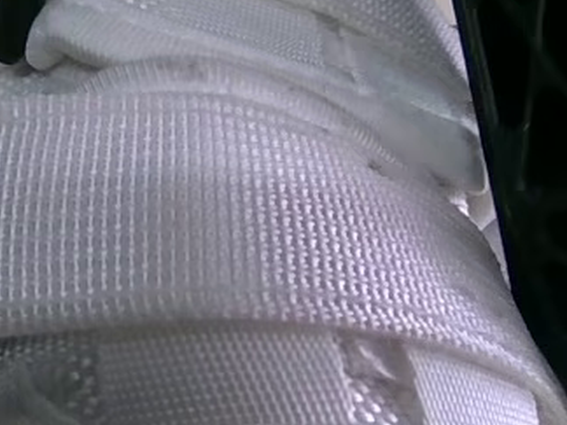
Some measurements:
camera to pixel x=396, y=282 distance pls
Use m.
Depth: 0.062 m.
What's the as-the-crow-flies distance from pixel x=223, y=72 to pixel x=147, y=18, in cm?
Approximately 1.1 cm.
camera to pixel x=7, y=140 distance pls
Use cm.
Roughly 6.5 cm from the viewpoint.
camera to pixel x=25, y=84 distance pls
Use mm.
Depth: 76 mm.
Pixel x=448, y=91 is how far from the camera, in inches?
Roughly 3.6 in.
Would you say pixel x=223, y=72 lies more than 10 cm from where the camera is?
No.
